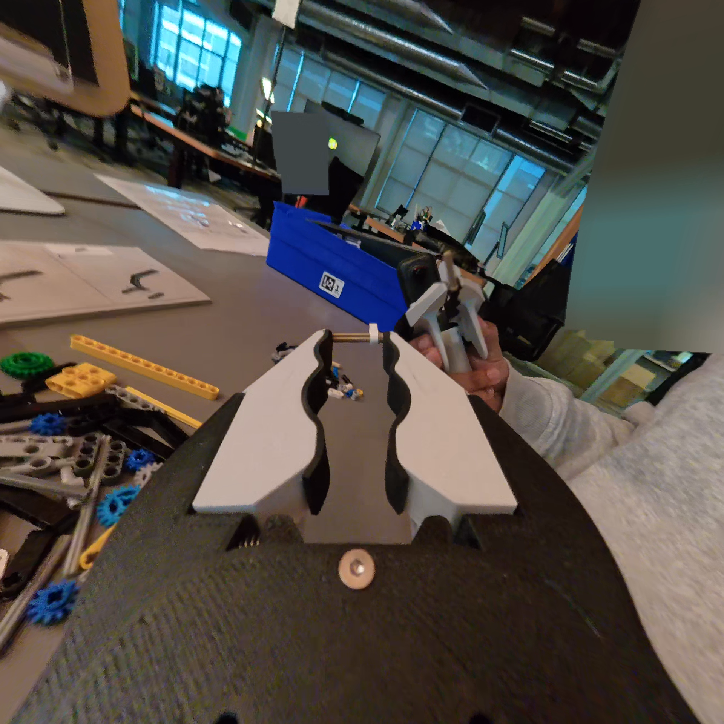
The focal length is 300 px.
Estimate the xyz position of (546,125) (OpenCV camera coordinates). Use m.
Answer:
(2.581, -3.304, 4.248)

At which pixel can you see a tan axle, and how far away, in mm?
[350, 338], 150 mm

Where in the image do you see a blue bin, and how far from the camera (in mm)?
[333,265], 490 mm

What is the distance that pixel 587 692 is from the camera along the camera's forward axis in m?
0.04

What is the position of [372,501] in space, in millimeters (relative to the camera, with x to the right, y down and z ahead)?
(7, 99, 216)

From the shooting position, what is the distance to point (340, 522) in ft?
0.63

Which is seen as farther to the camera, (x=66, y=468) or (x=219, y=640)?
(x=66, y=468)

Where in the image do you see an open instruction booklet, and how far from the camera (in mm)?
(97,278), 284 mm

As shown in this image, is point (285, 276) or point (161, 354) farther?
point (285, 276)

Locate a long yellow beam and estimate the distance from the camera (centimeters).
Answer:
(145, 366), 22.1 centimeters

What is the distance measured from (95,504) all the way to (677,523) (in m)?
0.33

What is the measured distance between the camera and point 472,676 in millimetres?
40

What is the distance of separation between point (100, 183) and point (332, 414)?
59.3 centimetres

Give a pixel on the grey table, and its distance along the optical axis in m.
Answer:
(250, 313), 0.367 m

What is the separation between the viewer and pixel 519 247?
4.93 m

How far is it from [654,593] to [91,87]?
0.63 m

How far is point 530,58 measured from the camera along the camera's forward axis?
324.9 cm

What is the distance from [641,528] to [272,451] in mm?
255

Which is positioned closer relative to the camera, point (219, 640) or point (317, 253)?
point (219, 640)

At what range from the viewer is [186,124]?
199.8 centimetres

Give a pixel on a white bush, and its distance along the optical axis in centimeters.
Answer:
(375, 333), 15.1 centimeters

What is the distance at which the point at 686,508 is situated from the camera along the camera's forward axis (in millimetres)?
189

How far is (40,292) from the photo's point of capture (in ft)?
0.78
